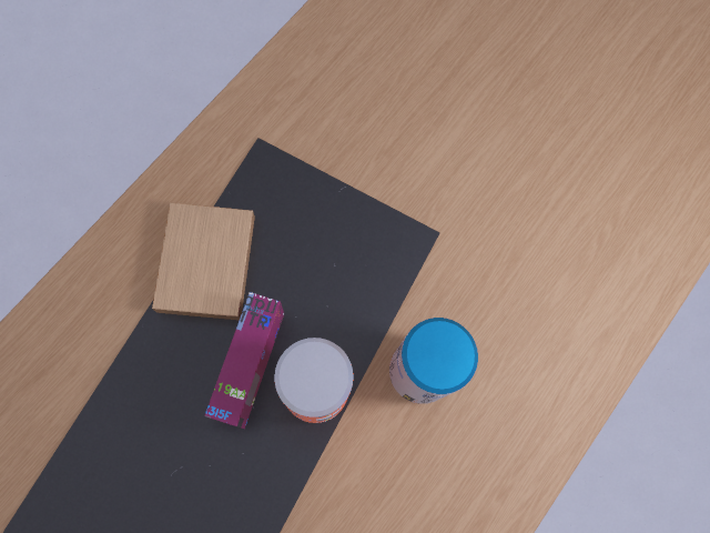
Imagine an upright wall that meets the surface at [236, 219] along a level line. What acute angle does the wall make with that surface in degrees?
90°
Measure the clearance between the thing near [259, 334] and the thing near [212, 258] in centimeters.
0.9 centimeters
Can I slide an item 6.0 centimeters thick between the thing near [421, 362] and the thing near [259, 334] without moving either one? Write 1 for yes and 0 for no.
1
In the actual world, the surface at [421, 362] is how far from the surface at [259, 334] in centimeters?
15.7 centimeters
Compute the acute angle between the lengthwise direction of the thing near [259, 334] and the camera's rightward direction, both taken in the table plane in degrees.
73°
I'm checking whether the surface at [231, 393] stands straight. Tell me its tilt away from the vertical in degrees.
90°
